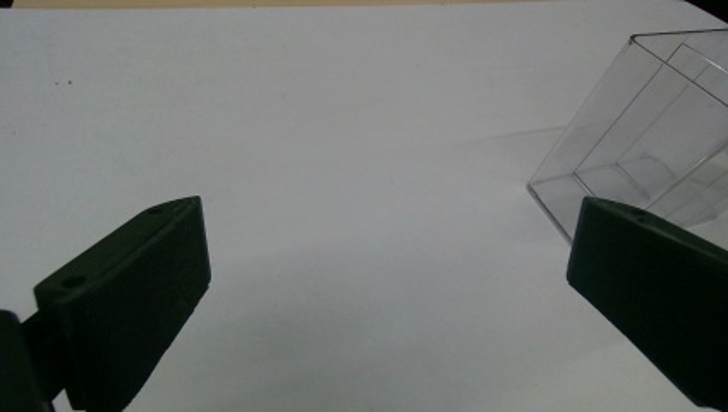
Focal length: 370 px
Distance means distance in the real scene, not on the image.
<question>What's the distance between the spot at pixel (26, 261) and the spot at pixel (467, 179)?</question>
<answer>24.2 cm</answer>
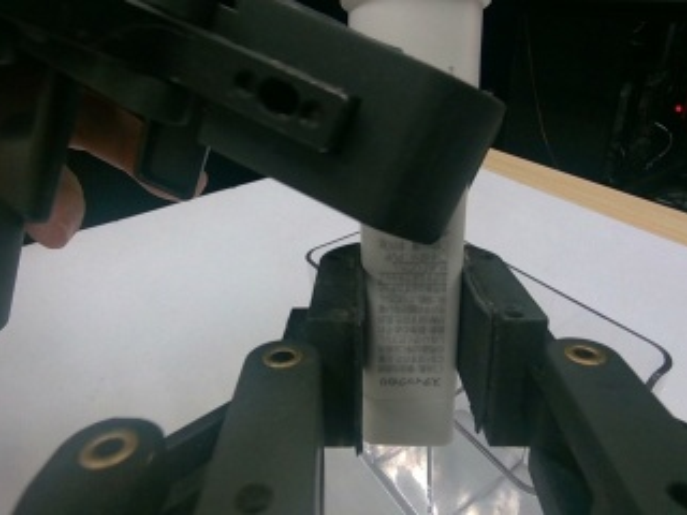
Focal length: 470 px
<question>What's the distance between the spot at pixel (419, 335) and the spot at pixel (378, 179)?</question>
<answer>4.0 cm</answer>
